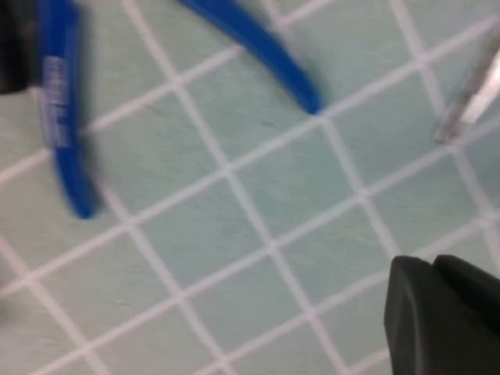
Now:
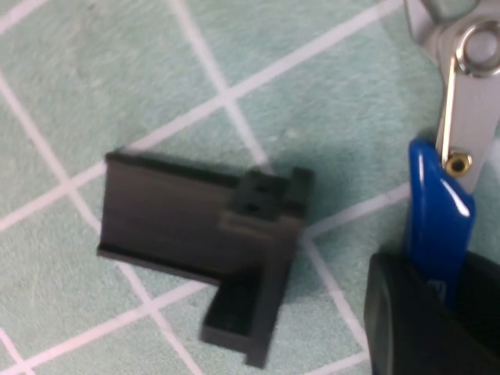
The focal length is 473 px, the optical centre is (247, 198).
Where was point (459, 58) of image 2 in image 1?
out of view
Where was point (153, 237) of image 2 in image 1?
out of view
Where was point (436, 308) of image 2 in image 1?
on the gripper
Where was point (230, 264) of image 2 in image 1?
out of view
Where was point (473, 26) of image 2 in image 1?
out of view
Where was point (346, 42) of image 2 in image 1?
out of view
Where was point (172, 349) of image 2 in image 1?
out of view
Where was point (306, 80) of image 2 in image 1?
out of view
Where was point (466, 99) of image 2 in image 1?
out of view
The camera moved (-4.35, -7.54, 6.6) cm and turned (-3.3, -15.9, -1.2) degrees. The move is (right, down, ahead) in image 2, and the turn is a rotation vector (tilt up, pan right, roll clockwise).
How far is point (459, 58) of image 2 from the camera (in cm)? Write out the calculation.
Match in image 1: out of view, so can't triangulate
Estimated depth ~ 9.6 cm
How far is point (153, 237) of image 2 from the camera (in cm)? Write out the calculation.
Match in image 1: out of view, so can't triangulate
Estimated depth ~ 12.6 cm
